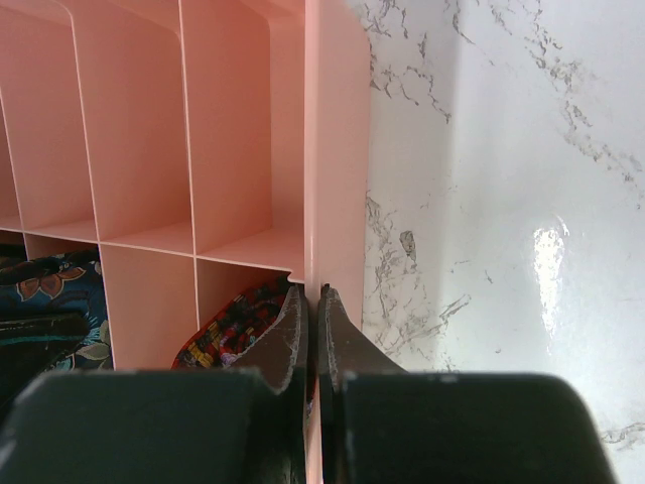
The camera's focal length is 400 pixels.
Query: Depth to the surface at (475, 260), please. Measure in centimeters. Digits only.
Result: 18.8
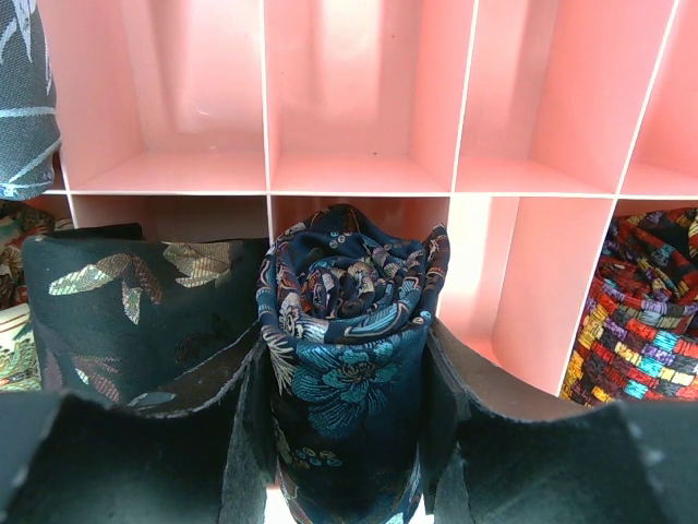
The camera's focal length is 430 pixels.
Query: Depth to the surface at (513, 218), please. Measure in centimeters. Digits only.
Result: 21.9
